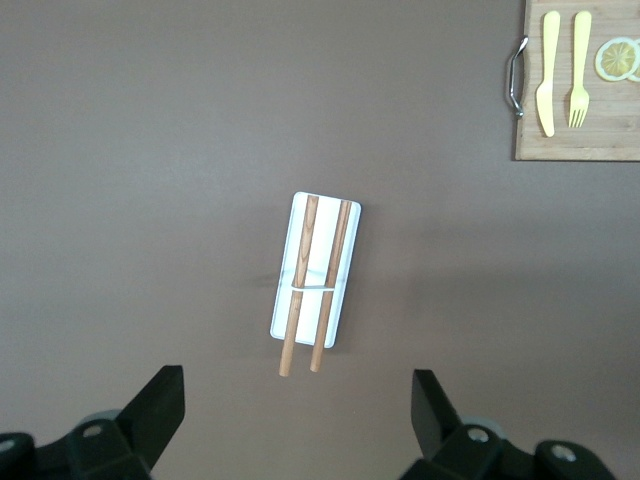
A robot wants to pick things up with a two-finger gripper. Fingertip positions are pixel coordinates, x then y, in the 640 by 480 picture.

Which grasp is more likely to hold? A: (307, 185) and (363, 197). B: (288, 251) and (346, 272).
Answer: B

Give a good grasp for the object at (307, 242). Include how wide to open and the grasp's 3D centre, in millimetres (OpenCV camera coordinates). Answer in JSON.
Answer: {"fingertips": [[286, 264], [340, 278]], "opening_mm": 74, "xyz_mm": [-13, 36, 521]}

